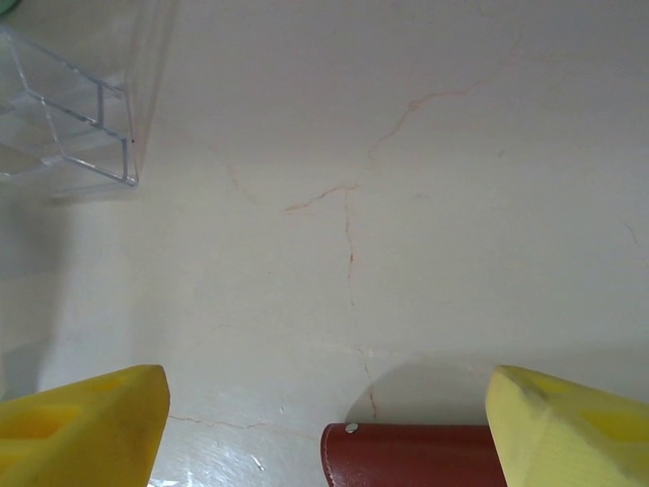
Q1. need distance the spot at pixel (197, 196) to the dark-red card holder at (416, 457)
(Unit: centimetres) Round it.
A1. around 18 centimetres

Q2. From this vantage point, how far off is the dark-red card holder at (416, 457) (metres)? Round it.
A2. around 0.17 metres

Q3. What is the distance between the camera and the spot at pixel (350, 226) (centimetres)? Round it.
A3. around 19 centimetres

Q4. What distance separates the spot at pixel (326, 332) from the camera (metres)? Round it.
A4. around 0.21 metres

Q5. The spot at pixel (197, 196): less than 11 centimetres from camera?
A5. no

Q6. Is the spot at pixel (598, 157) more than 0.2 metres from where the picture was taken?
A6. no

